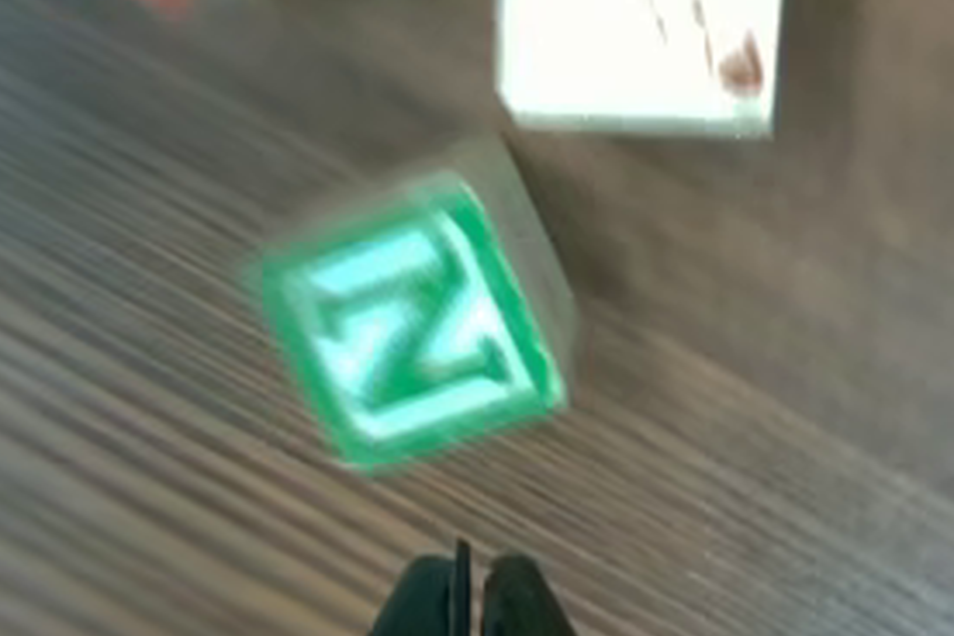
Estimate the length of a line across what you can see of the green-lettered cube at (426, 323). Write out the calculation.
Real span ≈ 3.1 cm
Endpoints: (370, 198), (477, 434)
Span in pixels = √((477 - 370)² + (434 - 198)²) = 259 px
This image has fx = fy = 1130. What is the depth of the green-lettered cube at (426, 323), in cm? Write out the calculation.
Distance from the camera = focal length × real span / span in pixels = 1130 × 3.1 / 259 = 13.5 cm
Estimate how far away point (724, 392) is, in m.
0.162
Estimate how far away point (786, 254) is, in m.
0.156
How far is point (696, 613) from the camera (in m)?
0.172
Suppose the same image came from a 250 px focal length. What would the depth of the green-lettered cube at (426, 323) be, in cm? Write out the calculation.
Distance from the camera = focal length × real span / span in pixels = 250 × 3.1 / 259 = 3.0 cm
